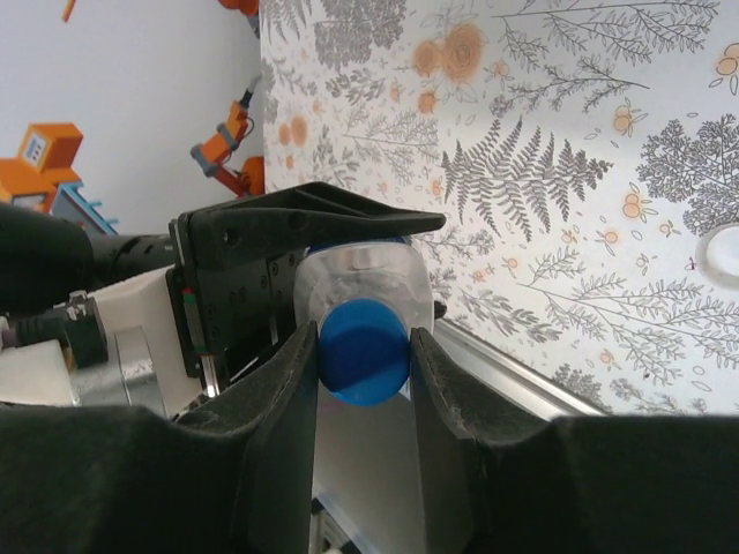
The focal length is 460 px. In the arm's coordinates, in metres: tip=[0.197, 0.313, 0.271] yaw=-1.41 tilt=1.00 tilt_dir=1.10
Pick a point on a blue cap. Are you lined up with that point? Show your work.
Blue cap: at (363, 341)
Where the gripper would land if lowered vertically: (671, 222)
Error right in the image ≈ 0.018 m, ignoring height (the point only appears left of the landing spot because of the viewpoint)
Error up in the image ≈ 0.010 m, ignoring height (the point only appears below the landing spot because of the viewpoint)
Image right, in the arm's axes = (cos(yaw), sin(yaw)) = (cos(-1.41), sin(-1.41)) = (0.160, -0.987)
Image up, in the arm's axes = (-sin(yaw), cos(yaw)) = (0.987, 0.160)
Move = error right · image right + error up · image up = 0.018 · (0.160, -0.987) + 0.010 · (0.987, 0.160) = (0.013, -0.016) m
New position = tip + move = (0.197, 0.313) + (0.013, -0.016) = (0.210, 0.297) m
Distance to move = √(0.013² + (-0.016)²) = 0.021 m
Lined up (within 0.02 m)? 0.021 ≥ 0.02, so no
